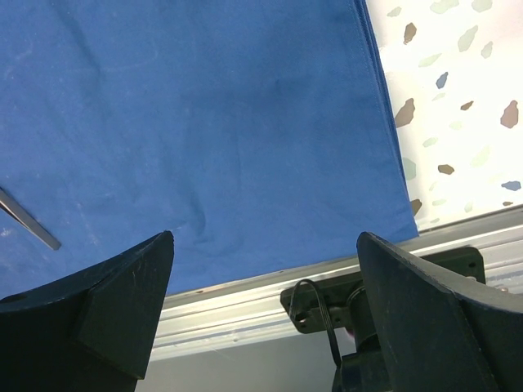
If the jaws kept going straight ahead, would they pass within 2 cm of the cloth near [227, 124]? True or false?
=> false
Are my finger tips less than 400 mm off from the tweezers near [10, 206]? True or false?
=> true
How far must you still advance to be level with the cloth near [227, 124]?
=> 11.9 cm
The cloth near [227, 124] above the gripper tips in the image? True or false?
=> true
